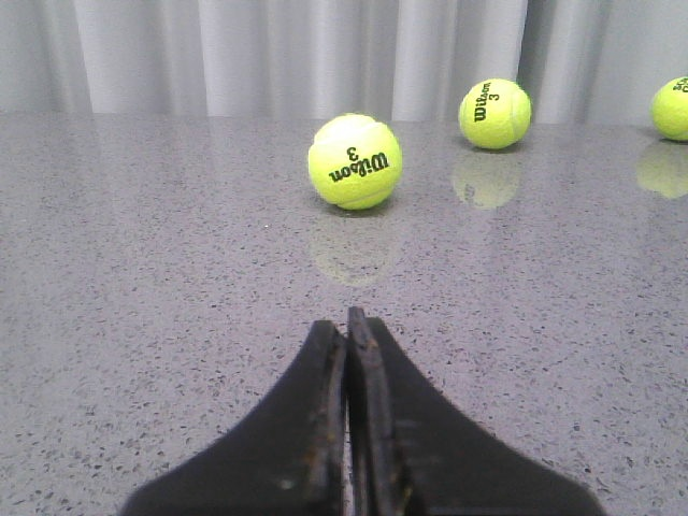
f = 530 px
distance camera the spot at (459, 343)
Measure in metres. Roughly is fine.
About 0.24 metres from the camera.
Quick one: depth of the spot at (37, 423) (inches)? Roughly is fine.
Somewhere near 8 inches.
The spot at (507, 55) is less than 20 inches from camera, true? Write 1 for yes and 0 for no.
0
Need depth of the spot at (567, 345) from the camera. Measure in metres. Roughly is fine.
Somewhere near 0.24 metres.
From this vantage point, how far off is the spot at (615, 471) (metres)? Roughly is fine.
Somewhere near 0.18 metres.
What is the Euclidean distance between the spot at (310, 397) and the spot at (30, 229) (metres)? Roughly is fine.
Around 0.33 metres.
